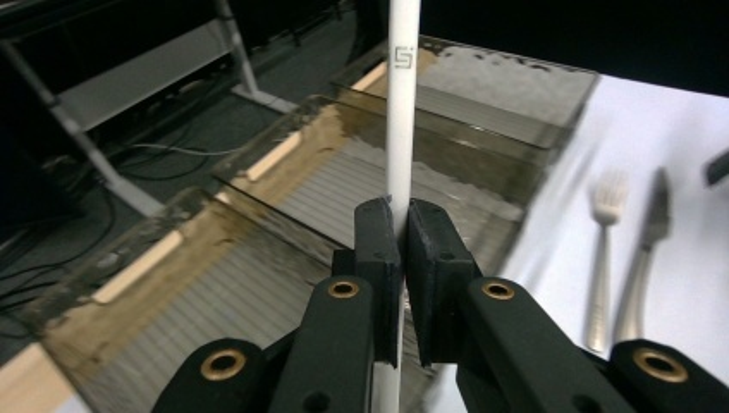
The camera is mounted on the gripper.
Query: how far away is the surface at x=683, y=143 from the surface at x=224, y=16
A rough figure will do.
Result: 166 centimeters
Query: how far away is the surface at x=499, y=250 from the surface at x=9, y=214
A rough figure will do.
Result: 163 centimeters
Query: how far away is the surface at x=153, y=338 from the surface at x=446, y=61
A rough figure will do.
Result: 46 centimeters
Query: Estimate how far from the lens the surface at x=153, y=338 is. A rough figure will do.
Result: 32 centimeters
Query: What's nearer the camera in this picture, the surface at x=9, y=214 or the surface at x=683, y=143?
Result: The surface at x=683, y=143
Query: Guess how far the surface at x=224, y=16 is from the lens. A rough figure will do.
Result: 157 centimeters
